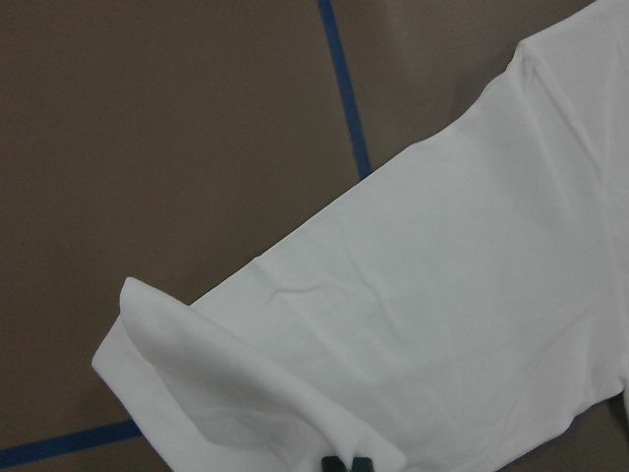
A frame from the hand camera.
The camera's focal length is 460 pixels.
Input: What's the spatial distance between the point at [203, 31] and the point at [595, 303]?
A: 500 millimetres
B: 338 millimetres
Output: B: 338 millimetres
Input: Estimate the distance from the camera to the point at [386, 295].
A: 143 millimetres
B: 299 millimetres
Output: B: 299 millimetres
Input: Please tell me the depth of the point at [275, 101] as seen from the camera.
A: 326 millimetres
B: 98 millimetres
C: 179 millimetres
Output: A: 326 millimetres
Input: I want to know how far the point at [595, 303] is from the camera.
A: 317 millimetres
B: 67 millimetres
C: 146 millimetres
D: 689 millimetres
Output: A: 317 millimetres
